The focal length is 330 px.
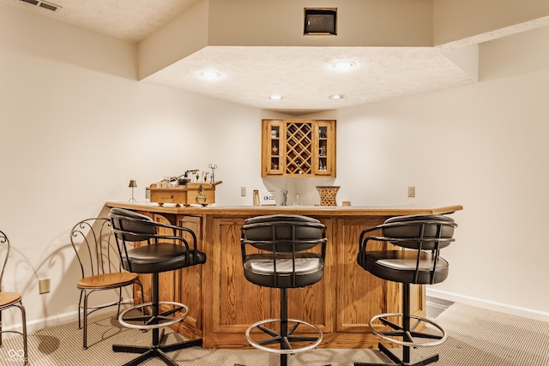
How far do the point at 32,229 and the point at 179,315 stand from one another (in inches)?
57.3

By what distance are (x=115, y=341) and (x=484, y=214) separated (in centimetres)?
361

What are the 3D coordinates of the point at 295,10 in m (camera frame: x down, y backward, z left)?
(-1.32, -2.55, -0.16)

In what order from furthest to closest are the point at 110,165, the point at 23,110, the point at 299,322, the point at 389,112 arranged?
1. the point at 389,112
2. the point at 110,165
3. the point at 23,110
4. the point at 299,322

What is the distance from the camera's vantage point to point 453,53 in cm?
292

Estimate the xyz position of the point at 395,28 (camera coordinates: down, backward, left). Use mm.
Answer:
(-1177, -2543, -925)

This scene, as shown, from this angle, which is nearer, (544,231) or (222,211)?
(222,211)

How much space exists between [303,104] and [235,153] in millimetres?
1138

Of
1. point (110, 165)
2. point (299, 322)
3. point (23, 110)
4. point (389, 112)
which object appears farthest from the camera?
point (389, 112)

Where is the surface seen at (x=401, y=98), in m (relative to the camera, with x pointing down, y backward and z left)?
(-1.04, -4.10, -1.57)

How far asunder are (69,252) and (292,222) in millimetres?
2368

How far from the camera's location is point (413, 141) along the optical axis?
4012 mm

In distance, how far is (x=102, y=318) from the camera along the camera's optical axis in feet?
10.1

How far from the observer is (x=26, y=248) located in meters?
2.79

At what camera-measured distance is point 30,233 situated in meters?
2.81

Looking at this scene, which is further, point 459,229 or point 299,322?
point 459,229

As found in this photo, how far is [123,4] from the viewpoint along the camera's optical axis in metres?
2.76

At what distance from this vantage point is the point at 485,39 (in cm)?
244

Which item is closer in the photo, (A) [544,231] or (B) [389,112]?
(A) [544,231]

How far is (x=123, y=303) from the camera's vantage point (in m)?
3.27

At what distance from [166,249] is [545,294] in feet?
11.0

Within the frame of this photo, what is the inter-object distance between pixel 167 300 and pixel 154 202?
2.77 feet

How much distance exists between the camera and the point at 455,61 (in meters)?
2.98
